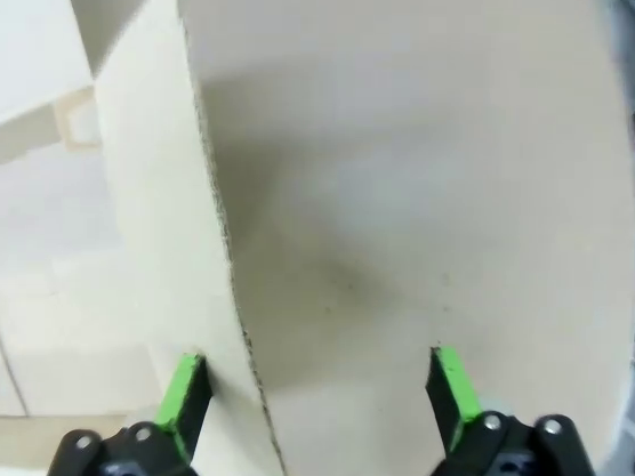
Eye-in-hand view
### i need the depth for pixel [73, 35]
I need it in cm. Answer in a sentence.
It's 18.1 cm away.

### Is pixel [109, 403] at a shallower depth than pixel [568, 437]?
no

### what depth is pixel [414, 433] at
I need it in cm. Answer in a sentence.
Pixel [414, 433] sits about 33.5 cm away.

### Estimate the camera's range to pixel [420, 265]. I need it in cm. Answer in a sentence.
Its depth is about 31.5 cm.

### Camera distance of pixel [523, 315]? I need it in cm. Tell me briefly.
Maybe 32.4 cm.

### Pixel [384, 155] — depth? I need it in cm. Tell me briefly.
Somewhere near 30.4 cm.

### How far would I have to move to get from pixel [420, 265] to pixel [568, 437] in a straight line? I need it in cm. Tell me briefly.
About 23.6 cm apart.

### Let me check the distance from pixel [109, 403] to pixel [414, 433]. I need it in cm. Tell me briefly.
Roughly 27.6 cm.

